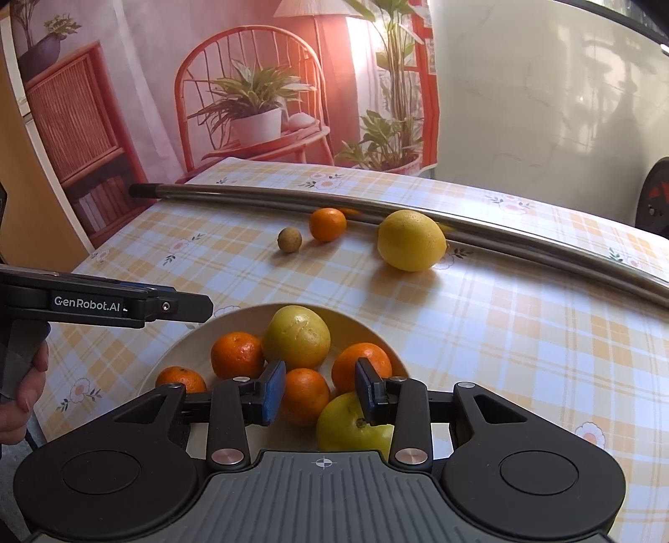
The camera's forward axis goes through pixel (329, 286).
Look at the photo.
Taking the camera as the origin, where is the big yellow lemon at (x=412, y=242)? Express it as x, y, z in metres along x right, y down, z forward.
(0.078, -0.042, 0.251)
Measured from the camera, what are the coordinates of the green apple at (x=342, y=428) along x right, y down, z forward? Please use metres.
(0.011, 0.065, 0.140)
